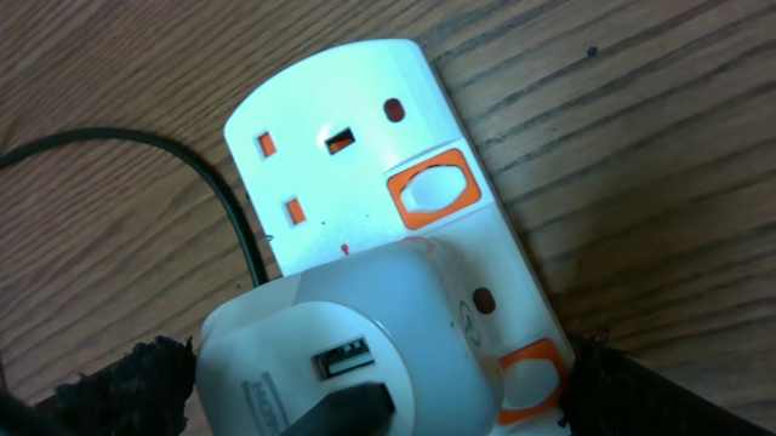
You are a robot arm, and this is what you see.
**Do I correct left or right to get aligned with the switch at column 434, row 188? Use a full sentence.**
For alignment with the switch at column 434, row 188, the direction of travel is right.

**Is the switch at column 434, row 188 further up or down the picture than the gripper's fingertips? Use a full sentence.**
The switch at column 434, row 188 is further up in the picture.

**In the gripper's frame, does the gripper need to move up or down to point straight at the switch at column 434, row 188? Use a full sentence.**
In the end effector's frame, the vertical direction toward the switch at column 434, row 188 is up.

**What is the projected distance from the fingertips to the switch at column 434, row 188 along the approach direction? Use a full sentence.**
Measured along the approach axis, the fingertips are short of the switch at column 434, row 188 by 1.0 inches.

